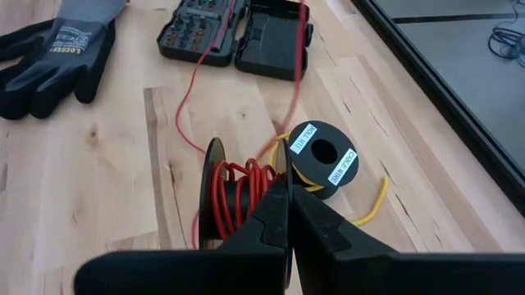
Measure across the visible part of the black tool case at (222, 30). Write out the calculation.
Actual span ≈ 17.3 cm
Edge pixels: (167, 23), (295, 41)
Apparent span = √((295 − 167)² + (41 − 23)²) = 129 px
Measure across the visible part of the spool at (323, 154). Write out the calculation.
Actual span ≈ 7.0 cm
Edge pixels: (319, 121), (329, 196)
Apparent span = √((329 − 319)² + (196 − 121)²) = 76 px
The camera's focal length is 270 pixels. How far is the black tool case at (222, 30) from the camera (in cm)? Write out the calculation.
Distance = focal length × actual span ÷ apparent span = 270 × 17.3 ÷ 129 = 36.2 cm
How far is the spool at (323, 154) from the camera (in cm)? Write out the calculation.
Distance = focal length × actual span ÷ apparent span = 270 × 7.0 ÷ 76 = 24.9 cm
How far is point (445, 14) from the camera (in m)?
2.12
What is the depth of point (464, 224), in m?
0.26
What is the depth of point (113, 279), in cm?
3.5
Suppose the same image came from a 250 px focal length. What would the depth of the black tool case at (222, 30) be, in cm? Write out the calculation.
Distance = focal length × actual span ÷ apparent span = 250 × 17.3 ÷ 129 = 33.5 cm
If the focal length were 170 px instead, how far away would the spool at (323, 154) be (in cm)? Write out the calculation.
Distance = focal length × actual span ÷ apparent span = 170 × 7.0 ÷ 76 = 15.7 cm
